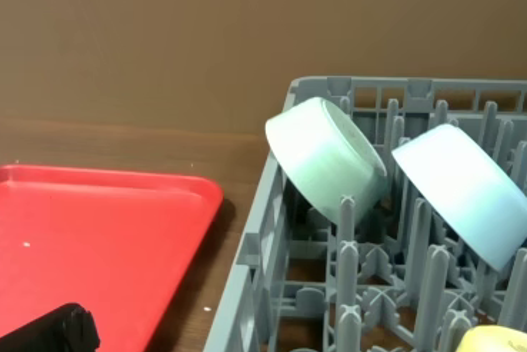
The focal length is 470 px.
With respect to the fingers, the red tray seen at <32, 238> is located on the left.
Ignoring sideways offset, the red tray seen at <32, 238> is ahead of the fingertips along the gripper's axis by 28 cm.
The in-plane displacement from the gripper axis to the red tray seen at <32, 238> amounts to 26 cm left and 17 cm down.
